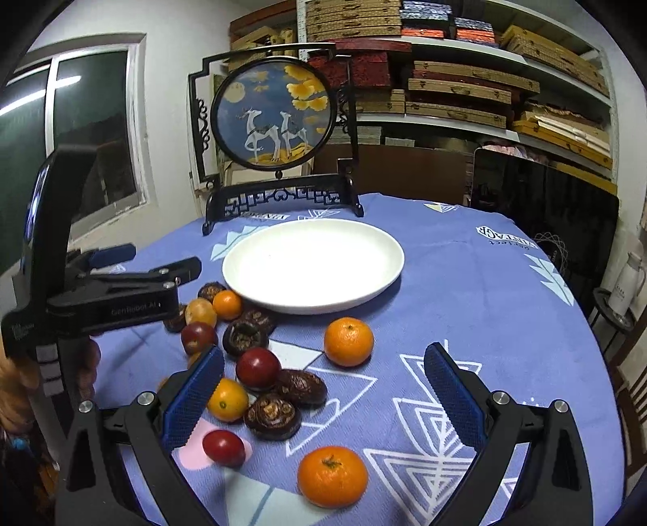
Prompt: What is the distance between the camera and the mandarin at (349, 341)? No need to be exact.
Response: Close to 20 centimetres.

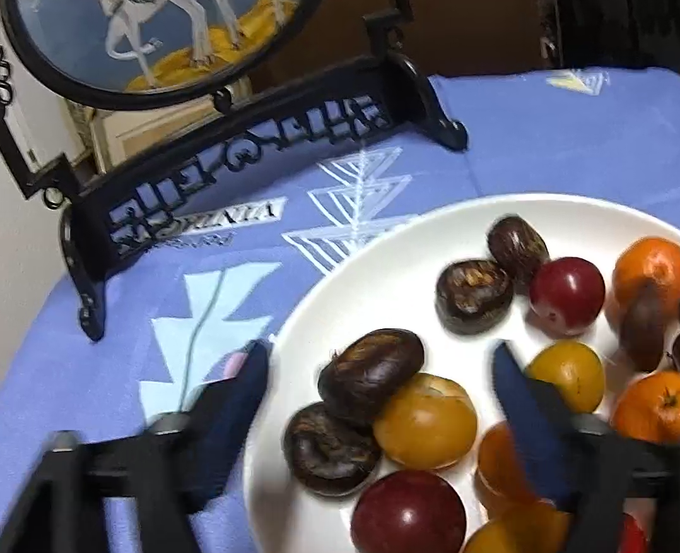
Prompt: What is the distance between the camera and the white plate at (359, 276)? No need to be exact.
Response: Close to 21 centimetres.

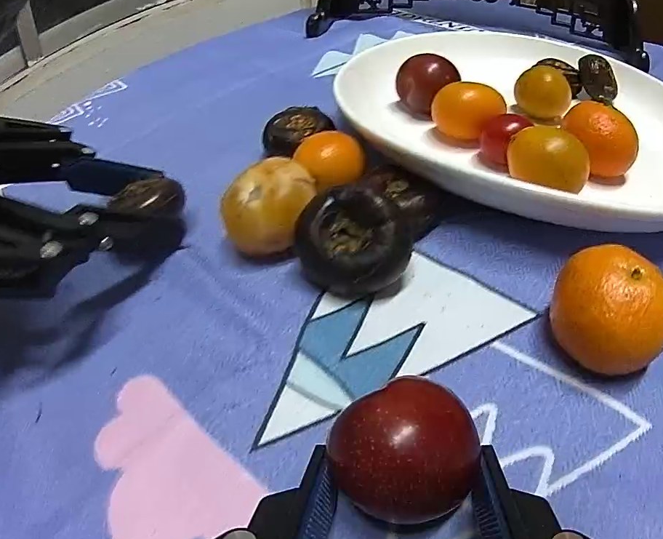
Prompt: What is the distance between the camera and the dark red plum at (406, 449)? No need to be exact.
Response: Close to 9 centimetres.

